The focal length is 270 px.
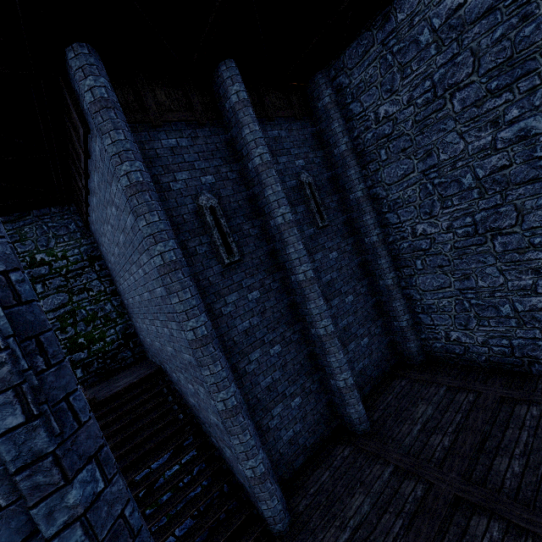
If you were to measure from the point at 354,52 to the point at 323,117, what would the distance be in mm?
1717

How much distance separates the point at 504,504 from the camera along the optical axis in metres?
4.57

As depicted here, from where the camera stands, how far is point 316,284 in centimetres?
682

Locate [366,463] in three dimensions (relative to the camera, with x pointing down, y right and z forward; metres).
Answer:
(4.46, 2.21, 6.28)

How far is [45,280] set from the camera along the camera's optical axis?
10.2 meters

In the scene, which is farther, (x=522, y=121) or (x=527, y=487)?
(x=522, y=121)

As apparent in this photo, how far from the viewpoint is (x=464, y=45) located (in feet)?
19.0

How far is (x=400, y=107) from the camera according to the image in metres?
7.11

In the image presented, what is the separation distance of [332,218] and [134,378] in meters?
8.43

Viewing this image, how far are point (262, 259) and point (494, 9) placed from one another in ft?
22.5

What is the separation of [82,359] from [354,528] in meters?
10.5

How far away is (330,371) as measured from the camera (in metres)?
7.15

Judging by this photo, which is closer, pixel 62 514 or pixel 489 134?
pixel 62 514

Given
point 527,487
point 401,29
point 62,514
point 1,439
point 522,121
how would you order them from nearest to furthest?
point 1,439, point 62,514, point 527,487, point 522,121, point 401,29

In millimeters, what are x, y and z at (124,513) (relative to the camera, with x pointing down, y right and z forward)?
(1420, -855, 1586)

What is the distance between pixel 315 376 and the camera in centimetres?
748

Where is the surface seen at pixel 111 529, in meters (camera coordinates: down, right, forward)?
(1.42, -0.88, 1.49)

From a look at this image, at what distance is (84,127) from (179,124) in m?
1.93

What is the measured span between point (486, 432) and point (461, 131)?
681 cm

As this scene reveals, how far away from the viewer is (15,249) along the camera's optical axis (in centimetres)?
982

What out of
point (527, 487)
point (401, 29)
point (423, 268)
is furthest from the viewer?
point (423, 268)

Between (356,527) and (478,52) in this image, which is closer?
(356,527)

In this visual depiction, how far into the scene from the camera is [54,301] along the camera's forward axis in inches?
403
